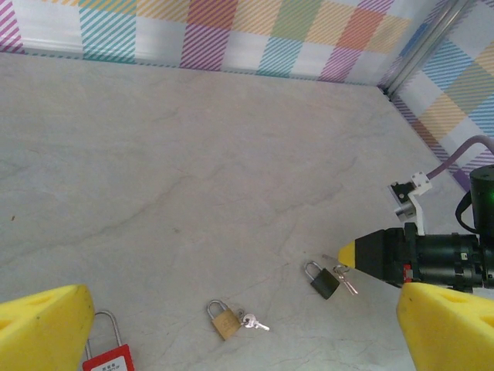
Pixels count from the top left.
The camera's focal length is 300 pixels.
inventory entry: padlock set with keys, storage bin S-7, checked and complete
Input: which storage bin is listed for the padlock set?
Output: it's listed in storage bin S-7.
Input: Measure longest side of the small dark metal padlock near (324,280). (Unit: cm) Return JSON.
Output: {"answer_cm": 5.0}
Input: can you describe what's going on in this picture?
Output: a few padlocks, some with keys, are laid out on a pale marbled surface with colourful checked and striped material behind it. yellow gripper fingers show at the lower edges, and a black robotic arm with a yellow tip reaches in from the right.
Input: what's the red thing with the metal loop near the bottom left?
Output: a red padlock
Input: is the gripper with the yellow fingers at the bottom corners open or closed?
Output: it's open, with its fingers spread apart.
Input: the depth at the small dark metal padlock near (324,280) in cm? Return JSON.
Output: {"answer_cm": 39.1}
